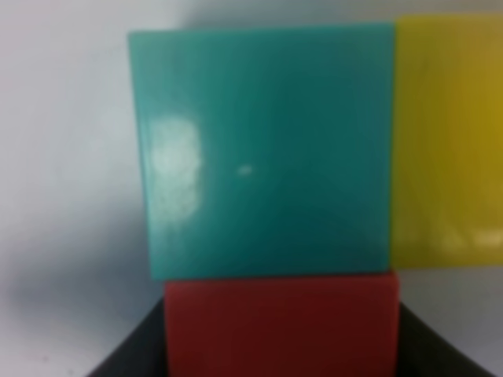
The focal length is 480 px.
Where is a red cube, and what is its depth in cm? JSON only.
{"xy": [280, 323], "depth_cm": 9.4}
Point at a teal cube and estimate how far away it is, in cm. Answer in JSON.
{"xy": [267, 154], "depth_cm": 8.6}
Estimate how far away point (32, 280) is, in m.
0.121
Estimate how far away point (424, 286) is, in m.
0.120
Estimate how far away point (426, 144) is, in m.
0.108
